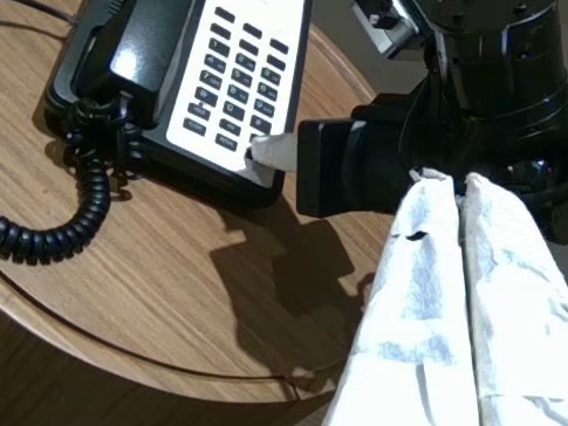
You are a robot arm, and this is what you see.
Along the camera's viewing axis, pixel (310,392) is 455 mm out.
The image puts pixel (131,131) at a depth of 451 mm.
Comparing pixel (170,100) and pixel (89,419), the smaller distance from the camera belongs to pixel (89,419).
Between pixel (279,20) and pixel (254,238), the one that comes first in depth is pixel (254,238).
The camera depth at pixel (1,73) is 473 mm.
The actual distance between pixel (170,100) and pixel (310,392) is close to 201 mm.
